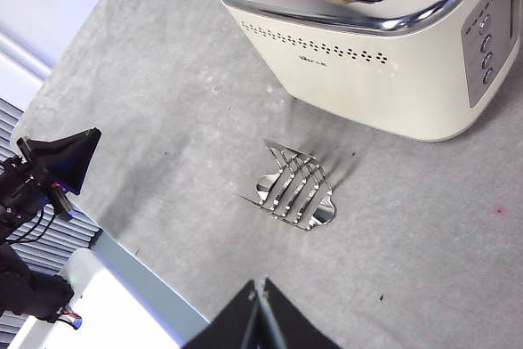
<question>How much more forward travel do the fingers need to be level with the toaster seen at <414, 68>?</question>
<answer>~22.8 centimeters</answer>
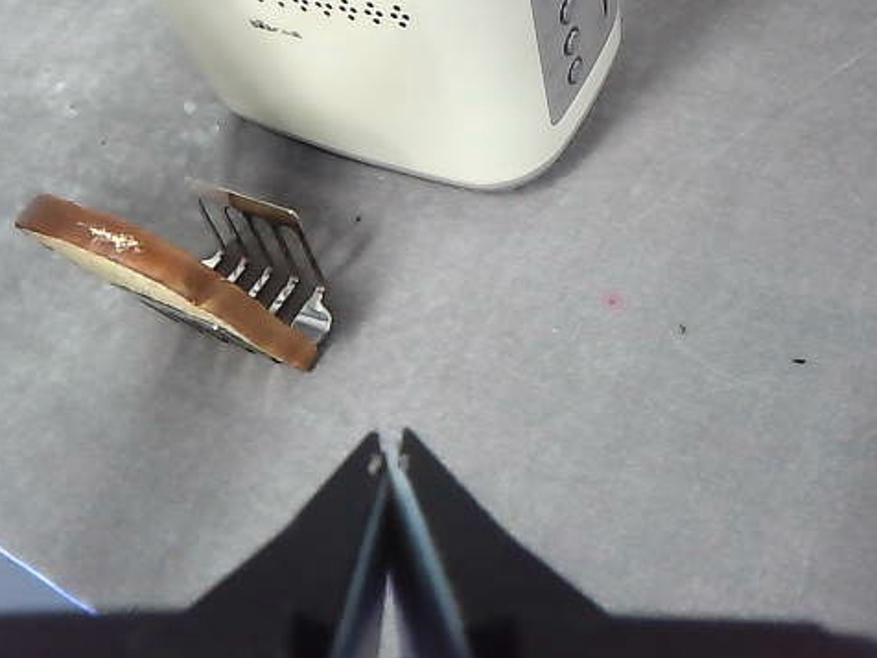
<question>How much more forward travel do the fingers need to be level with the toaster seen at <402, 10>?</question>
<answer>~27.7 centimeters</answer>
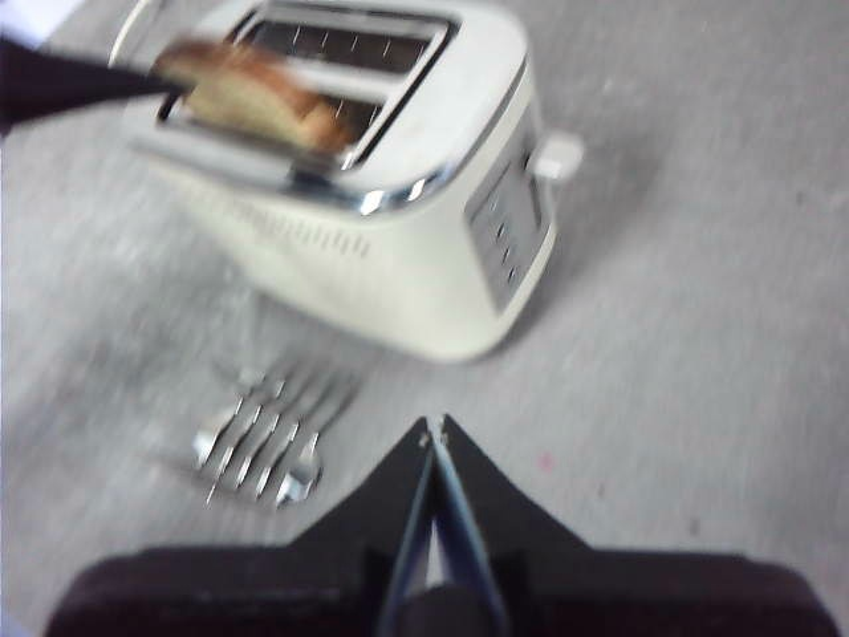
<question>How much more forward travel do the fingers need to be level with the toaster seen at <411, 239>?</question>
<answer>~19.9 centimeters</answer>
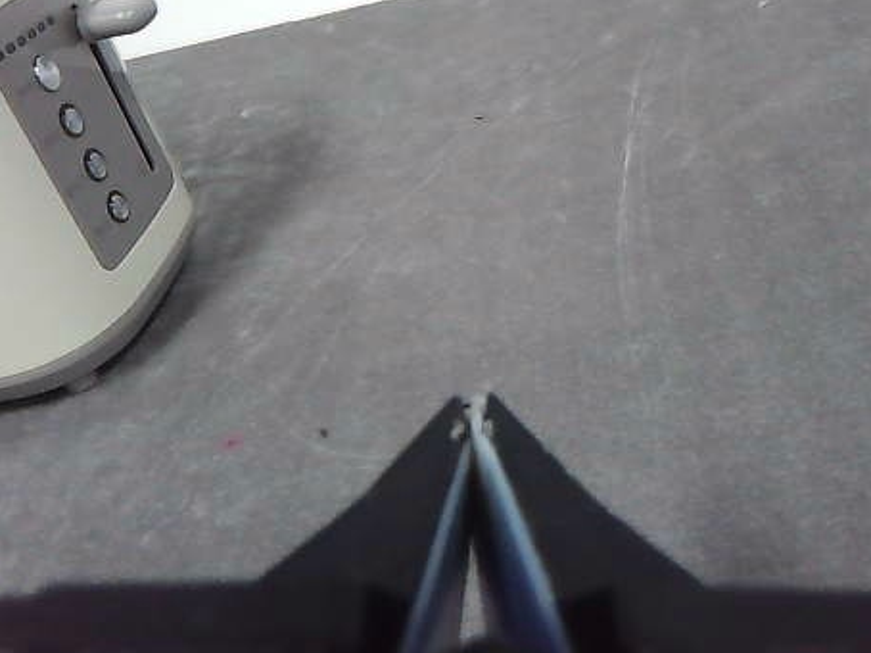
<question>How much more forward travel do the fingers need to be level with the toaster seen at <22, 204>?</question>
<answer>~21.5 centimeters</answer>
